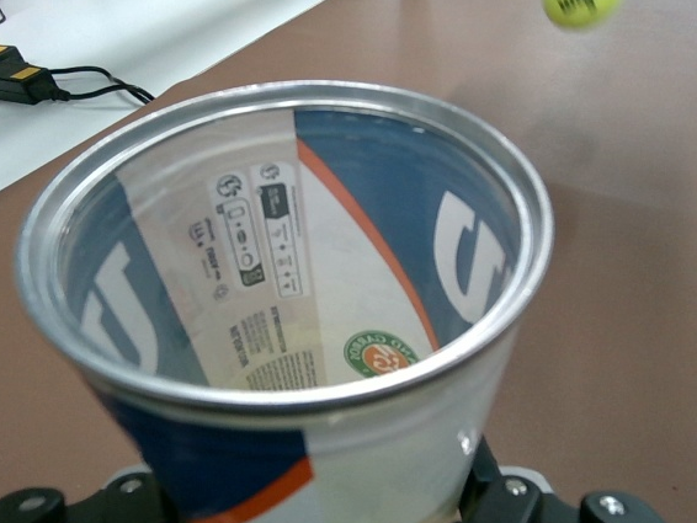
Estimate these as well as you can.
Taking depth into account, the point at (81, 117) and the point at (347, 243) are 20.5 inches apart.
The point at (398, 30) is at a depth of 27.5 inches.
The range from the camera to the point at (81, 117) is 21.6 inches.
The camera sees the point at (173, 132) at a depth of 4.9 inches.
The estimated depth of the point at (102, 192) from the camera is 4.5 inches.
